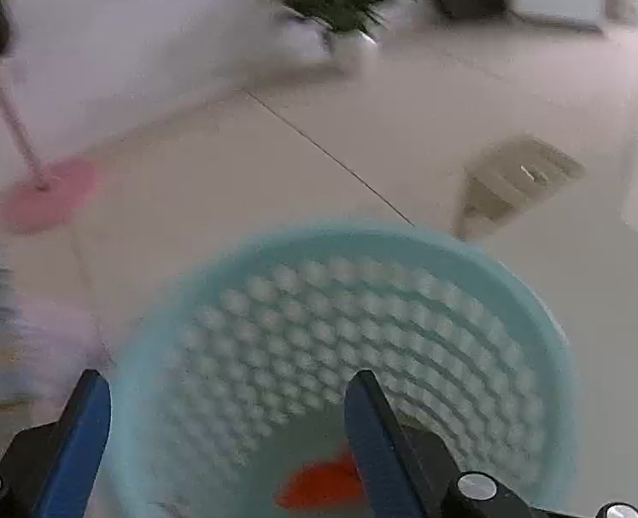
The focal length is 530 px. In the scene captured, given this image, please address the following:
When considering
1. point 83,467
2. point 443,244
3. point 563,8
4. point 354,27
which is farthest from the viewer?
point 563,8

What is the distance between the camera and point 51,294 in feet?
4.13

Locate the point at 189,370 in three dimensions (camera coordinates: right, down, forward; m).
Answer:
(-0.090, 0.079, 0.355)

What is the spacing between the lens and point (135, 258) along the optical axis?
4.351ft

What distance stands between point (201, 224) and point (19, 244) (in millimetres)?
596

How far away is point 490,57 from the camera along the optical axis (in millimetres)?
1934

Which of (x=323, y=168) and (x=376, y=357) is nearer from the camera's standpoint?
(x=376, y=357)

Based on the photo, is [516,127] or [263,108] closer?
[516,127]

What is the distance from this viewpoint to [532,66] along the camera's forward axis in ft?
6.13

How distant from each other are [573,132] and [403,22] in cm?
98.5

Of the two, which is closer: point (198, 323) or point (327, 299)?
point (198, 323)

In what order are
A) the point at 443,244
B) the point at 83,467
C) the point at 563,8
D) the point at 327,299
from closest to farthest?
the point at 83,467 < the point at 443,244 < the point at 327,299 < the point at 563,8

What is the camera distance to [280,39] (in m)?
1.92

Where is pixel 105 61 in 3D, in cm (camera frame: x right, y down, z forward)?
(-71.8, -69.0, 162.0)

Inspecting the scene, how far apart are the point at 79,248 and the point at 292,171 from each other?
0.65 metres

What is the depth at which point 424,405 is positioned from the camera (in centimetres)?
42.7

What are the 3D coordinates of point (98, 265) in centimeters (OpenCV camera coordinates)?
(-58.4, 1.8, 131.6)

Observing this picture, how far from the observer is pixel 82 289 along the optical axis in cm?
125.8

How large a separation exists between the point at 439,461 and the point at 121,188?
5.337 ft

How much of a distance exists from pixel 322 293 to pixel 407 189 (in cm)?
107.3

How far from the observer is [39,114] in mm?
1593

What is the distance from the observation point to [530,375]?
0.29 meters

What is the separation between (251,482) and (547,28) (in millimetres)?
2406
